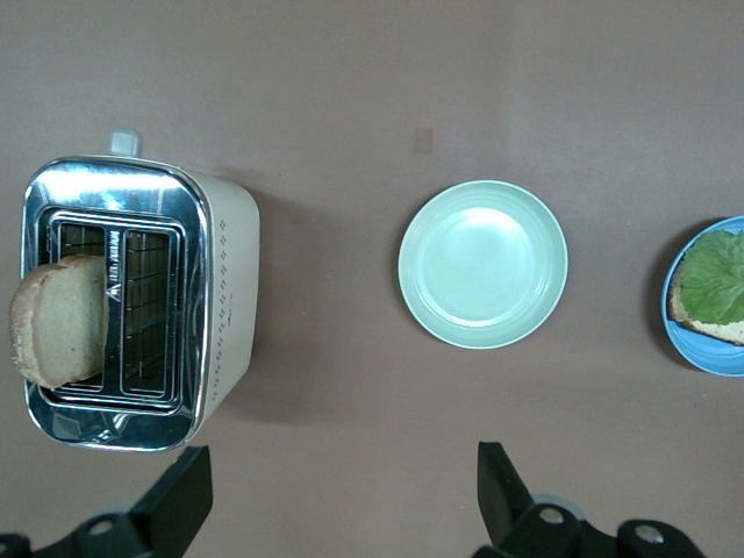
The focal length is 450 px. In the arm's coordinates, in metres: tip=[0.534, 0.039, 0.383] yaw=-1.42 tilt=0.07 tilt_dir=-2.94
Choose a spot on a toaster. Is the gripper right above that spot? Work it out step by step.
Toaster: at (174, 229)
Going straight down, the gripper lands at: (366, 285)
Error right in the image: about -0.148 m
Error up in the image: about 0.078 m
Image right, in the arm's axes = (cos(yaw), sin(yaw)) = (cos(-1.42), sin(-1.42)) = (0.150, -0.989)
Image up, in the arm's axes = (-sin(yaw), cos(yaw)) = (0.989, 0.150)
Move = error right * image right + error up * image up = -0.148 * (0.150, -0.989) + 0.078 * (0.989, 0.150) = (0.055, 0.158) m
New position = tip + move = (0.534, 0.039) + (0.055, 0.158) = (0.589, 0.197) m
Distance to move = sqrt(0.055^2 + 0.158^2) = 0.167 m
Lined up (within 0.02 m)? 0.167 >= 0.02, so no
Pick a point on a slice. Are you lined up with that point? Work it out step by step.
Slice: at (58, 308)
Going straight down, the gripper lands at: (366, 285)
Error right in the image: about -0.235 m
Error up in the image: about 0.019 m (measured in the arm's xy plane; from this camera angle, the point appears below the landing spot)
Image right, in the arm's axes = (cos(yaw), sin(yaw)) = (cos(-1.42), sin(-1.42)) = (0.150, -0.989)
Image up, in the arm's axes = (-sin(yaw), cos(yaw)) = (0.989, 0.150)
Move = error right * image right + error up * image up = -0.235 * (0.150, -0.989) + 0.019 * (0.989, 0.150) = (-0.016, 0.235) m
New position = tip + move = (0.534, 0.039) + (-0.016, 0.235) = (0.518, 0.274) m
Distance to move = sqrt((-0.016)^2 + 0.235^2) = 0.236 m
Lined up (within 0.02 m)? 0.236 >= 0.02, so no
